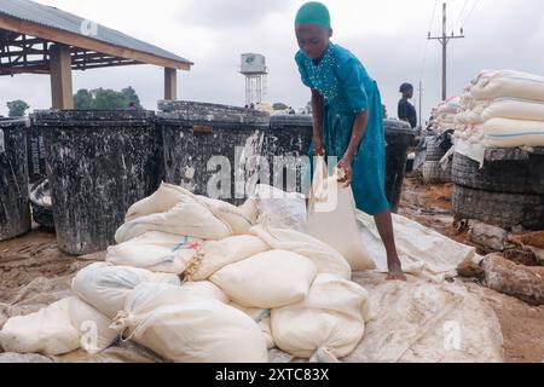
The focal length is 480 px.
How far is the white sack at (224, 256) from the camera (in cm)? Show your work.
Edges: (182, 274), (258, 237)
True size ≈ 39.6 cm
Size in pixels = √((258 - 182)² + (274 - 237)²) = 85 px
Depth = focal length × true size / size in pixels = 480 × 39.6 / 85 = 223.6 cm
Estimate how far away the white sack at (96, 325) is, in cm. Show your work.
Edges: (71, 296), (105, 348)
True size ≈ 24.3 cm
Size in pixels = √((105 - 71)² + (348 - 296)²) = 62 px
Depth = focal length × true size / size in pixels = 480 × 24.3 / 62 = 188.1 cm
